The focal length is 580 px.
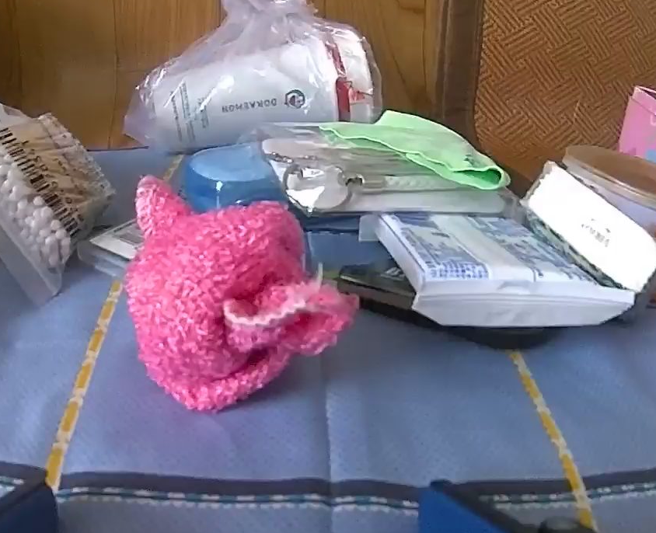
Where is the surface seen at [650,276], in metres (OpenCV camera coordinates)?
(0.109, 0.000, 0.174)

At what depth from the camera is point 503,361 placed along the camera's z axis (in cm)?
20.1

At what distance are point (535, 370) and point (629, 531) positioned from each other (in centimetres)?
7.2

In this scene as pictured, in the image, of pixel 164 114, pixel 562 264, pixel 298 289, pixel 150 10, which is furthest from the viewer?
pixel 150 10

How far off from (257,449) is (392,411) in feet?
0.145

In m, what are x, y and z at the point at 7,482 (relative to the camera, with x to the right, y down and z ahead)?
(-0.087, 0.057, 0.131)

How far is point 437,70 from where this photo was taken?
0.445 metres

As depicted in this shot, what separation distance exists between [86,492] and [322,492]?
0.063 meters

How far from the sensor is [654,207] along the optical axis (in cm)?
23.2

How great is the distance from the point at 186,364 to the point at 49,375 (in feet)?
0.201

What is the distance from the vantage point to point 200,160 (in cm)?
27.1

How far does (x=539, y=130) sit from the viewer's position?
18.04 inches

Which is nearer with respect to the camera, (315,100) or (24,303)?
(24,303)

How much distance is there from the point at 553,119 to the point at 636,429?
0.345 metres

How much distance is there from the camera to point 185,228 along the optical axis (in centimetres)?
15.0

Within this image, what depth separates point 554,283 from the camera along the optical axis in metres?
0.181

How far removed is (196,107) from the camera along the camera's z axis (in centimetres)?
37.2

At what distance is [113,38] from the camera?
16.99 inches

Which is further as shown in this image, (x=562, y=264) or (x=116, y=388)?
(x=562, y=264)

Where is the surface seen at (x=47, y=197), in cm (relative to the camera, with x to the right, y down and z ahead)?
(-11.6, -3.2, 22.1)

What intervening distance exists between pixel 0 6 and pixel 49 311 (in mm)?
348

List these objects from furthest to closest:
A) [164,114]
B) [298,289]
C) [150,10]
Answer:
[150,10] > [164,114] > [298,289]

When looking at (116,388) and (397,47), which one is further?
(397,47)
